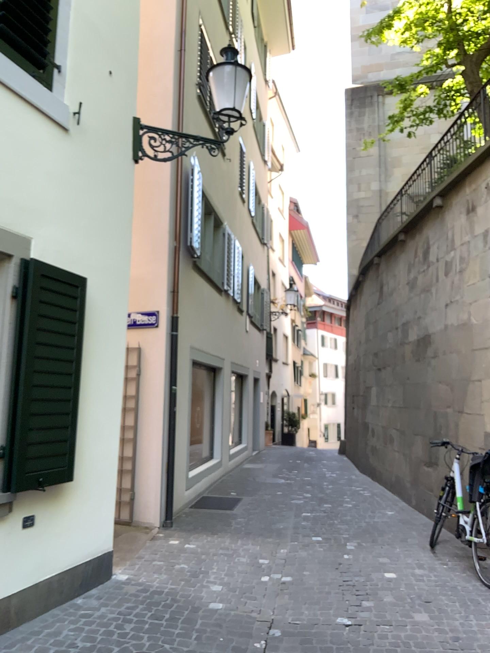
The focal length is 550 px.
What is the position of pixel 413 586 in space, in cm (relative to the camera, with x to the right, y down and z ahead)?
(135, 212, 444)

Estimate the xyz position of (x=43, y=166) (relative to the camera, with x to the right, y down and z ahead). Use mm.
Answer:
(-1448, -1135, 3924)

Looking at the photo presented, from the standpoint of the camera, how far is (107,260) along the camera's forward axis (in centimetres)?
473

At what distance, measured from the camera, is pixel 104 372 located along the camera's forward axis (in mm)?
4594

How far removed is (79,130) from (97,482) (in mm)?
2835

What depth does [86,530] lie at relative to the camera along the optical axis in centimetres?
433

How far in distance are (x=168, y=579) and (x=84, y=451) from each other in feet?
4.34

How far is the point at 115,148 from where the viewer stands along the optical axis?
4961 mm

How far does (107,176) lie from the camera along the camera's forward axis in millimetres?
4797

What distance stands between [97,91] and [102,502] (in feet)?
11.2

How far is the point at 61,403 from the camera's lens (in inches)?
154

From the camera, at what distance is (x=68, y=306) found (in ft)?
13.1

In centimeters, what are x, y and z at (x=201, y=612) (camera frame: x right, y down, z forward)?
(-32, 208, 398)

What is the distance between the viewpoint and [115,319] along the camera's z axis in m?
4.79

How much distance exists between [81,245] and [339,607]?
3401mm

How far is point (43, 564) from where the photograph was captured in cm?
385
